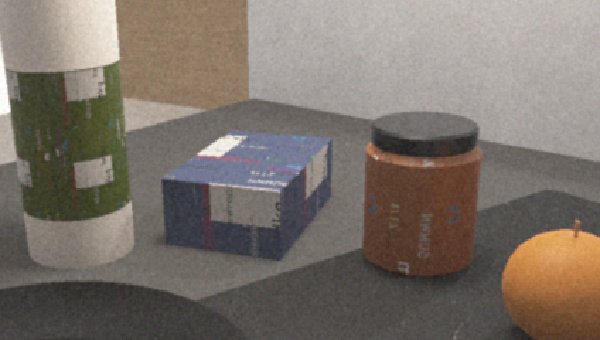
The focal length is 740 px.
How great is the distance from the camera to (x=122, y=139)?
56.7cm

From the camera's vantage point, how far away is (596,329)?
435 millimetres

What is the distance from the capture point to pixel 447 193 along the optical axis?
525 mm

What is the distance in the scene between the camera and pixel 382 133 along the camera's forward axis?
53.1cm

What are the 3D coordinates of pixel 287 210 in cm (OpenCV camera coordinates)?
(-1.0, 3.2, 58.3)

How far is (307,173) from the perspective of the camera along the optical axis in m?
0.628

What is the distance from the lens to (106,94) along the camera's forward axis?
540 millimetres

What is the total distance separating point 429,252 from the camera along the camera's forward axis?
0.537 metres

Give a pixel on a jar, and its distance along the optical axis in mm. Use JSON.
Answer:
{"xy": [420, 193], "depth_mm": 524}

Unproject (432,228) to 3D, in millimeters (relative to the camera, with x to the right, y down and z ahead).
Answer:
(91, 41, 532)

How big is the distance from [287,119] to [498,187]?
0.338 m

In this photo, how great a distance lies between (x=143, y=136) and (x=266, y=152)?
31.8cm

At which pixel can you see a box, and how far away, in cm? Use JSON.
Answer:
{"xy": [248, 193], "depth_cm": 56.8}

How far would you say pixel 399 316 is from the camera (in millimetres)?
498

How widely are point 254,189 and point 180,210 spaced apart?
0.226 feet

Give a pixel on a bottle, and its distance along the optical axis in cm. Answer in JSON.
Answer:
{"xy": [62, 72], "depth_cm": 51.3}
